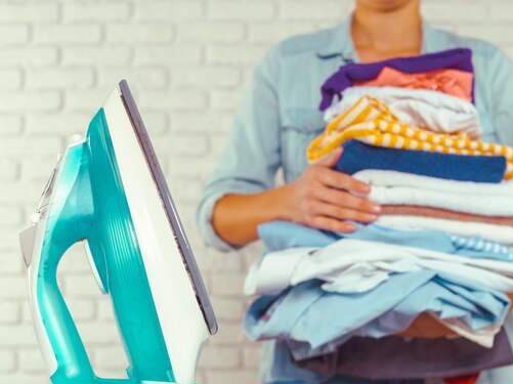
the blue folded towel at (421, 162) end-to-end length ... 0.7 feet
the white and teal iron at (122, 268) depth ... 3.9 feet
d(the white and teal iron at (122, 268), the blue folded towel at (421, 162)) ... 1.8 feet
